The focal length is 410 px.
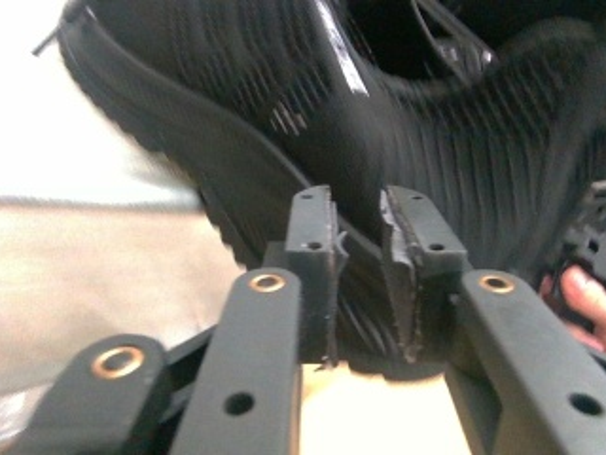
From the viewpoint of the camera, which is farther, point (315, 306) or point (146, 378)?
point (315, 306)

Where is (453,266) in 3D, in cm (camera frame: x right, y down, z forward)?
(3.1, 0.8, 8.2)

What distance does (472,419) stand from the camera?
6.5cm

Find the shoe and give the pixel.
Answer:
[243, 86]

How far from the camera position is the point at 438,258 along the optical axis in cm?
8.1

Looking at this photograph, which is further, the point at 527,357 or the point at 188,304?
the point at 188,304

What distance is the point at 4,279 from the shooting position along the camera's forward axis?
0.986 ft

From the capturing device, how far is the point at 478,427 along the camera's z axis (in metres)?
0.063

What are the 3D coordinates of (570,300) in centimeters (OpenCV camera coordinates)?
(18.9, 5.2, 27.6)

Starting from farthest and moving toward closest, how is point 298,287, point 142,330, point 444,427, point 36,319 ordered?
point 444,427, point 142,330, point 36,319, point 298,287

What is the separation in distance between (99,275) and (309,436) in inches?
8.95

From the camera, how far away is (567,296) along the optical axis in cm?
27.9

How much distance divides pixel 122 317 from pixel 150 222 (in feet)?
0.384

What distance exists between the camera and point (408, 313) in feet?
0.284

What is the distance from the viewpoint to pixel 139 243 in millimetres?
396

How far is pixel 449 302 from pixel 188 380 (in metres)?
0.051

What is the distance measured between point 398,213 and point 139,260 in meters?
0.331

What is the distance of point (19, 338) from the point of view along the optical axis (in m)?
0.280
